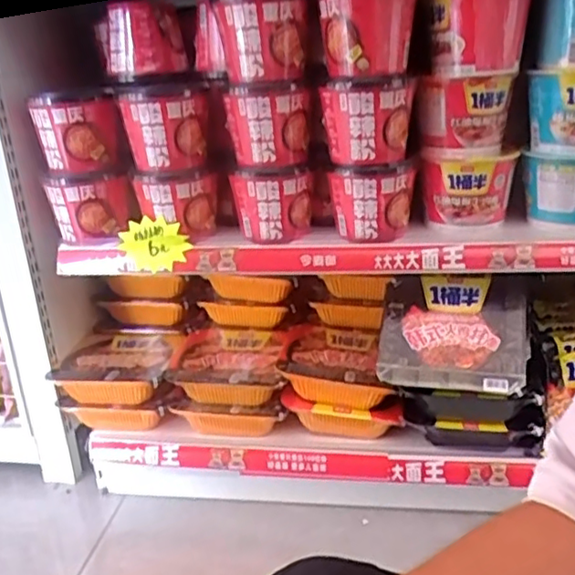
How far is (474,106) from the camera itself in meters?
0.795

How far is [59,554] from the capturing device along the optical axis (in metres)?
0.981

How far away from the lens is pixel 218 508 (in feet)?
3.417

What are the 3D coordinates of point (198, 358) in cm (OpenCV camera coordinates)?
(-14.4, 11.5, 101.9)

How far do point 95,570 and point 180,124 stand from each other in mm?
677

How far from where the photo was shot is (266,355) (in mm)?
1022

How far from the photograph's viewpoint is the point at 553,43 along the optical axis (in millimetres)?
766

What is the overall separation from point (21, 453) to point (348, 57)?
86.6 cm

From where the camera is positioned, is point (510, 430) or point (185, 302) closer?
point (510, 430)

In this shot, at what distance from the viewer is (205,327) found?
112.9 centimetres

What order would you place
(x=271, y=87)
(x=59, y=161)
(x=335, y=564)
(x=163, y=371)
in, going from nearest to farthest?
(x=335, y=564) → (x=271, y=87) → (x=59, y=161) → (x=163, y=371)

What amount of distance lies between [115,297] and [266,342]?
11.29 inches

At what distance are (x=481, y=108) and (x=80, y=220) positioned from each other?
57.1cm

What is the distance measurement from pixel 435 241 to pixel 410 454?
32.2 cm

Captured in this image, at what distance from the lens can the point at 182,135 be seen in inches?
32.51

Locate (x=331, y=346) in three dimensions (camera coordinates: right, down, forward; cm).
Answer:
(7.2, 9.5, 101.6)

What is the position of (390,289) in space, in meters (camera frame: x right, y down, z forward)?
(0.152, 0.003, 0.925)

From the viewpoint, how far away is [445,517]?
3.178 ft

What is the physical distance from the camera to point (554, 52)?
770mm

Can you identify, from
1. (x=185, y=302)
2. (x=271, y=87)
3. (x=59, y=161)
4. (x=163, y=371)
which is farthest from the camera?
(x=185, y=302)

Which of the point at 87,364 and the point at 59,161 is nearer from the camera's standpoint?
the point at 59,161

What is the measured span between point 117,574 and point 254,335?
42.4 cm

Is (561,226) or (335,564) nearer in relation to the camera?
(335,564)
